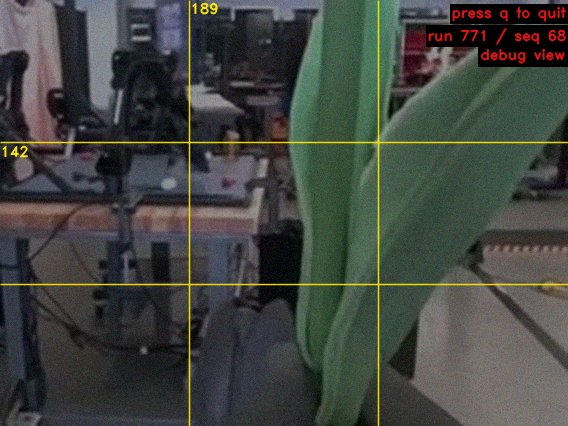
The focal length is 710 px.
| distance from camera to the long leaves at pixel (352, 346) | 0.09 m |
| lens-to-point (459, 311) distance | 3.80 m |
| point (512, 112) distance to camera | 0.08 m |
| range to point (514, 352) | 3.26 m |
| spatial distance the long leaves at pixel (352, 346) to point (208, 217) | 1.81 m |
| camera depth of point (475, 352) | 3.26 m |
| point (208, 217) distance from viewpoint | 1.88 m |
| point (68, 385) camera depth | 2.57 m |
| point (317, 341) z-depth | 0.09 m |
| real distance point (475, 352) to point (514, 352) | 0.18 m |
